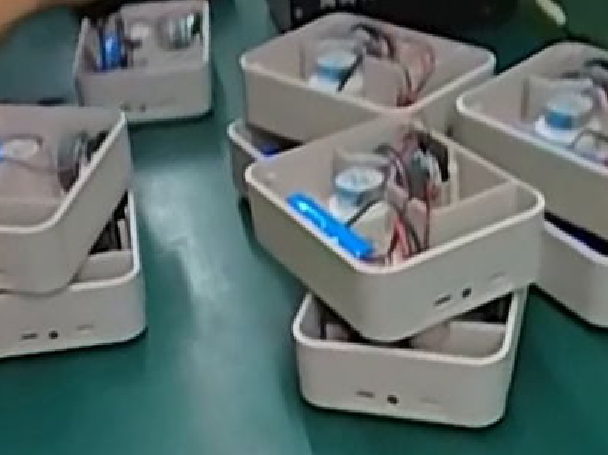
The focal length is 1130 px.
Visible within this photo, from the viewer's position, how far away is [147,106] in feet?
2.707

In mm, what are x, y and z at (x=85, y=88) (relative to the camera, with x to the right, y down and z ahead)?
(-157, -100, 805)

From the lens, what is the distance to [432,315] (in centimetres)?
51.3

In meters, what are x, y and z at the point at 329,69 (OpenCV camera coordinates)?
(0.015, -0.097, 0.703)

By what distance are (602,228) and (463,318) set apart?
9.2 centimetres

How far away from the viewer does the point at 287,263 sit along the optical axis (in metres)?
0.573

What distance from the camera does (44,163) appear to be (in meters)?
0.612

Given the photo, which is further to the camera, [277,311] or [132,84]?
[132,84]

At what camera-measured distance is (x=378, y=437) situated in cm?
53.1

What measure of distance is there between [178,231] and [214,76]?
0.217 meters

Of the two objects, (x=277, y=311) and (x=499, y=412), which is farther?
(x=277, y=311)

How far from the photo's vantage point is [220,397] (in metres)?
0.560

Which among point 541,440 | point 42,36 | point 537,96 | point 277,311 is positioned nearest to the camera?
point 541,440

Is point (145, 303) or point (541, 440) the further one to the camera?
point (145, 303)

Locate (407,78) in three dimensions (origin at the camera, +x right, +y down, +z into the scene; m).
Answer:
(0.057, -0.083, 0.645)

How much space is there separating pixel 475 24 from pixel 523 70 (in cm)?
26.9

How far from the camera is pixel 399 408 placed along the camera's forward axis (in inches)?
20.77

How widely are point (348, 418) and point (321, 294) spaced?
61mm

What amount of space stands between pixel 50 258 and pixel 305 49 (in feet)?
0.813

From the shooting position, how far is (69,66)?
0.849 m

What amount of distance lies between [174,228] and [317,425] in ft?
0.648

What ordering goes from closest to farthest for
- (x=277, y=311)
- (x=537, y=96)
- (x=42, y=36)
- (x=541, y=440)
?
(x=541, y=440) < (x=277, y=311) < (x=537, y=96) < (x=42, y=36)

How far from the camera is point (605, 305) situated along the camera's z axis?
1.866 ft
